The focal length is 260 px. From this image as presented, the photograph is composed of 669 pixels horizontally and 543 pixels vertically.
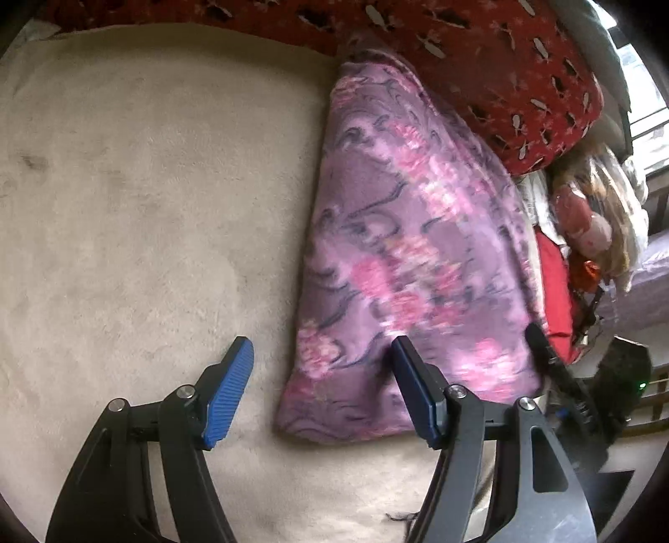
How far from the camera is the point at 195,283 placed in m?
0.12

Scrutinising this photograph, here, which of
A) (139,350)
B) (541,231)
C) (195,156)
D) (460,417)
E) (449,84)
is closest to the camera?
(460,417)

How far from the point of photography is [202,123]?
5.38 inches

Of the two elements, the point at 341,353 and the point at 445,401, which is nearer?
the point at 445,401

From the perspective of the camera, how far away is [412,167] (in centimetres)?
14.5

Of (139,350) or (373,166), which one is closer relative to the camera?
(139,350)

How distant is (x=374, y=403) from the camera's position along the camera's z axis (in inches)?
4.36

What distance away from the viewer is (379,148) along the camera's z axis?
0.14m

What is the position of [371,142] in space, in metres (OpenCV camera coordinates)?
(0.027, -0.077, 0.135)

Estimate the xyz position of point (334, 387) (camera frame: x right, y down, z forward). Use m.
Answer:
(0.004, 0.053, 0.111)

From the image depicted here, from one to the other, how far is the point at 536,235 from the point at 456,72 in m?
0.41

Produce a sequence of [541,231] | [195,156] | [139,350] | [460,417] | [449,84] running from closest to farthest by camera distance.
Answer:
[460,417] < [139,350] < [195,156] < [449,84] < [541,231]

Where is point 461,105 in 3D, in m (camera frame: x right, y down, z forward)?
(0.192, -0.240, 0.268)

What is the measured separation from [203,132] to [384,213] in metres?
0.13

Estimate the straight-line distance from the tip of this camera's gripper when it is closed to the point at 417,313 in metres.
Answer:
0.06

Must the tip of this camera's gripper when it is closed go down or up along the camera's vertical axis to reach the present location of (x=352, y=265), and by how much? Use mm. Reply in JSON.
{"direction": "up", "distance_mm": 39}

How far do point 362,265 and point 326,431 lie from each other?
85mm

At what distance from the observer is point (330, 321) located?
4.56 inches

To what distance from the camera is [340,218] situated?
126mm

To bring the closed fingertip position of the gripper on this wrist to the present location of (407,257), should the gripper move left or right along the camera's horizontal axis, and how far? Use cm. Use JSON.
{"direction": "right", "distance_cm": 4.4}

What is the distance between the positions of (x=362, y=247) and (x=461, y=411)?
87 millimetres

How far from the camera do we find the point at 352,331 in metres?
0.12

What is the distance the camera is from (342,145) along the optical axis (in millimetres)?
137

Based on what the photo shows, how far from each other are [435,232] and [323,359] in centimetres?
10.0

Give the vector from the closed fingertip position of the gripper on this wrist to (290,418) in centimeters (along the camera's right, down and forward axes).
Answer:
(-1.7, 3.5, -2.0)

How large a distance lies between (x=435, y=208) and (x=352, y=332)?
0.10m
